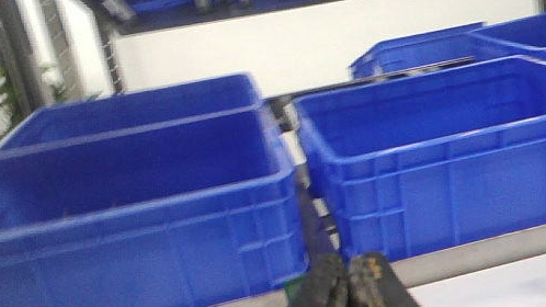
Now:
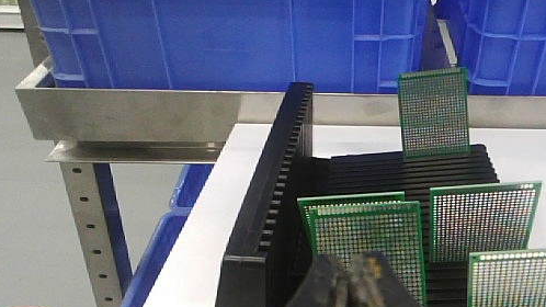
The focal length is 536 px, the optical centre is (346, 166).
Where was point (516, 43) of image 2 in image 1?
[380, 219]
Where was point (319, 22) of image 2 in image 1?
[202, 244]
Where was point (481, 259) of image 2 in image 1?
out of view
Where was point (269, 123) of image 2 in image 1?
out of view
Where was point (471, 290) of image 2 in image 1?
out of view
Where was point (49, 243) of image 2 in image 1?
out of view
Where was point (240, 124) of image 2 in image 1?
out of view
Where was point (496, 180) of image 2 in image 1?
out of view
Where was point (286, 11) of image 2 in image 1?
[169, 243]
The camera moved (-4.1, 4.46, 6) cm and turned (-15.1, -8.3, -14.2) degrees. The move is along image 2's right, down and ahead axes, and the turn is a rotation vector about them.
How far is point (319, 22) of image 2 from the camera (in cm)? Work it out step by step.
In image 1: (202, 244)
Lens distortion: small
Corrected for the turn = (202, 244) rotated by (15.1, 8.3, 14.2) degrees = (285, 75)
Disparity in y = 75 - 22 = 53 px
Pixels from centre = 75 - 166 = -91 px
Depth = (focal length * move down - pixels from centre * move ahead) / disparity = (536 * 4.46 - (-91) * 6) / 53 = (2390.56 - (-546)) / 53 = 2936.56 / 53 = 55.4 cm
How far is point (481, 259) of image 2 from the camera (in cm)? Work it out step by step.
In image 1: out of view, so can't triangulate
Depth by eye ≈ 24.9 cm
